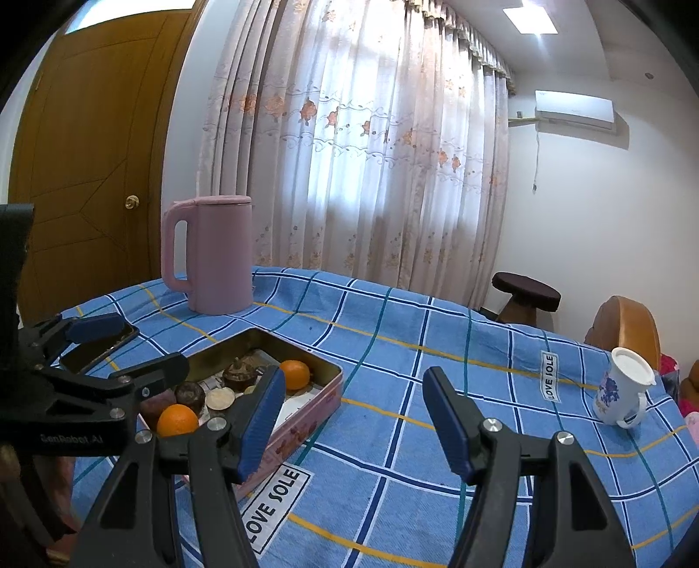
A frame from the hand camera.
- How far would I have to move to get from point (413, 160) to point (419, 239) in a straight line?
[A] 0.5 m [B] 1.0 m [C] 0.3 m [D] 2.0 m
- A
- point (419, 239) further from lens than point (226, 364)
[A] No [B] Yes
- B
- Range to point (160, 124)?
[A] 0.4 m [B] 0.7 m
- B
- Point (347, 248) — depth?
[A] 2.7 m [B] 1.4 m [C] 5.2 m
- B
